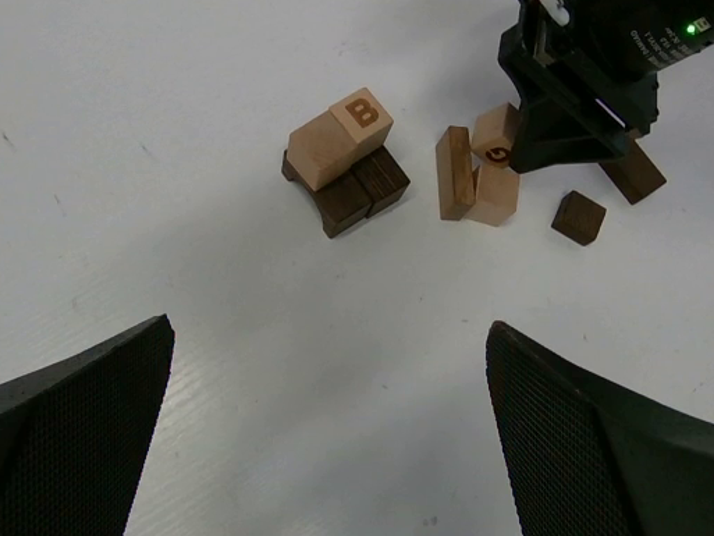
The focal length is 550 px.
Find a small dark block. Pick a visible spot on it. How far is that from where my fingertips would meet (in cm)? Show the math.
Where the fingertips would meet: pixel (325, 328), depth ≈ 14.9 cm
Small dark block: pixel (579, 215), depth ≈ 39.5 cm
Forward = object depth − fingertip depth = 39.5 − 14.9 = 24.6 cm
Right of the fingertips ≈ 17.5 cm
Down from the fingertips ≈ -5.3 cm
Total distance = √(forward² + right² + down²) = √(24.6² + 17.5² + (-5.3)²) = 30.7 cm
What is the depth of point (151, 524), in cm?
30.0
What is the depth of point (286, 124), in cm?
39.0
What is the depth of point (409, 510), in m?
0.326
